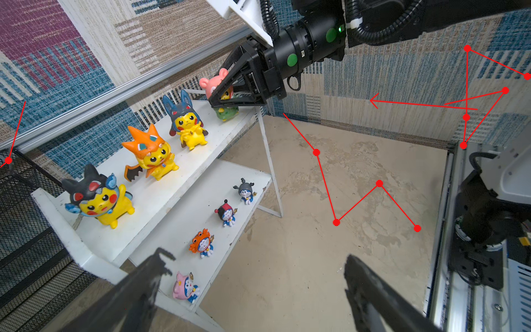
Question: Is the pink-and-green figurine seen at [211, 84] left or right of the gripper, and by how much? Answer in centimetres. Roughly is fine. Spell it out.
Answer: Left: six centimetres.

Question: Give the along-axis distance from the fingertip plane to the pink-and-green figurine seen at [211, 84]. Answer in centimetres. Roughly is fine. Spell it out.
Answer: Twenty-two centimetres.

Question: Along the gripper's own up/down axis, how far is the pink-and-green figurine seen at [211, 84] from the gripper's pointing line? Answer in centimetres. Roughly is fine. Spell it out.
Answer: Up: six centimetres.

